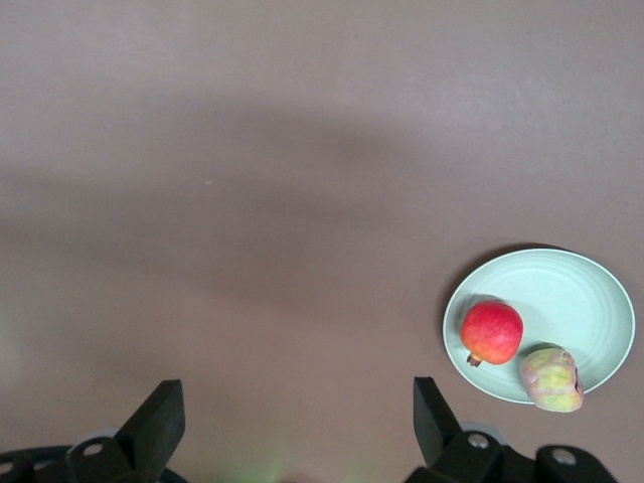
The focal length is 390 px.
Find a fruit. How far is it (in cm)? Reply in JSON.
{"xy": [493, 326], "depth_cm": 46.3}
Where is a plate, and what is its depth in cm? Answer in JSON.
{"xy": [574, 306], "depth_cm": 49.6}
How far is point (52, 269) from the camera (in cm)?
67.3
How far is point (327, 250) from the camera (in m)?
0.550
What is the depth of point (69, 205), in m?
0.624
